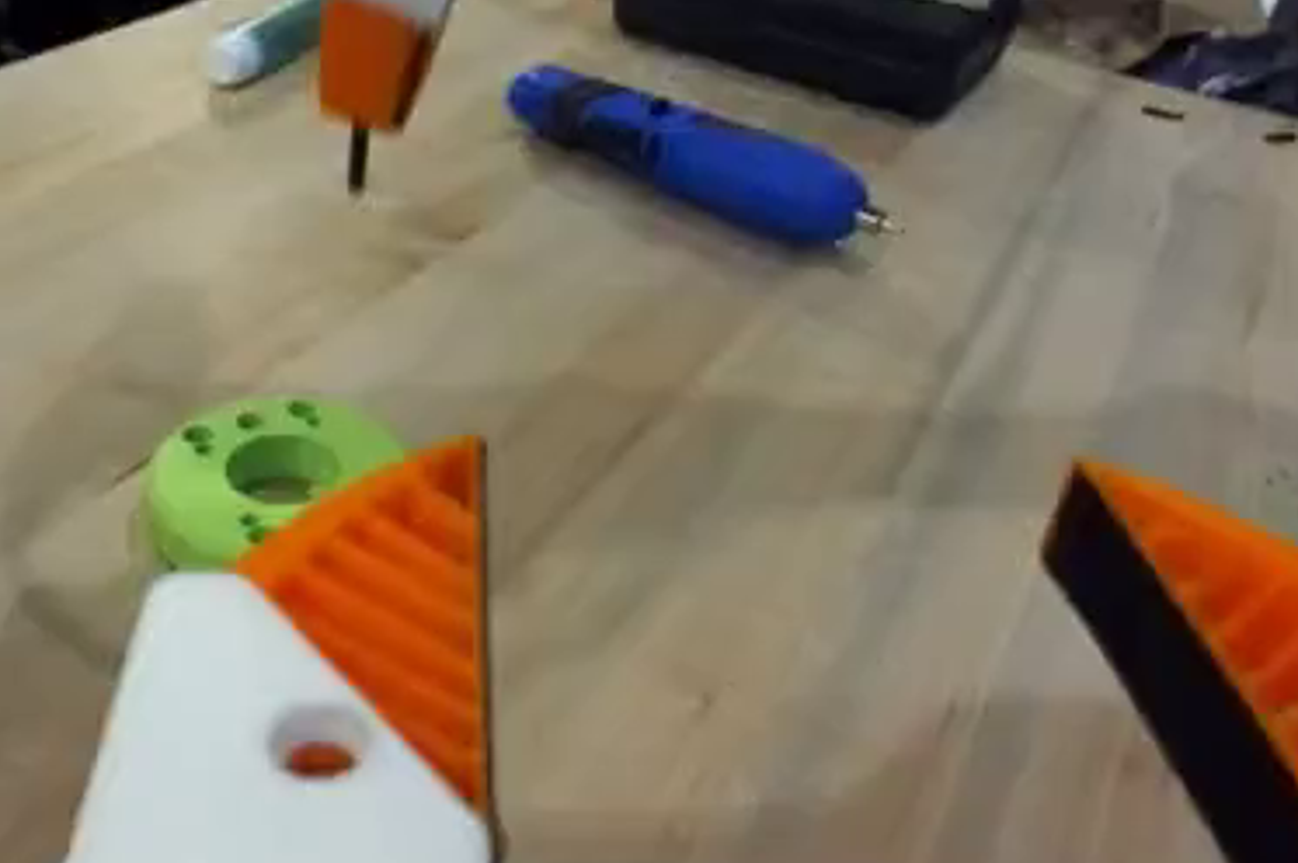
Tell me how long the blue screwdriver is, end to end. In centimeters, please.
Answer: 21.4
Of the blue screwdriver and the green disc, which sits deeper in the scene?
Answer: blue screwdriver
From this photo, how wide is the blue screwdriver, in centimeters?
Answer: 4.3
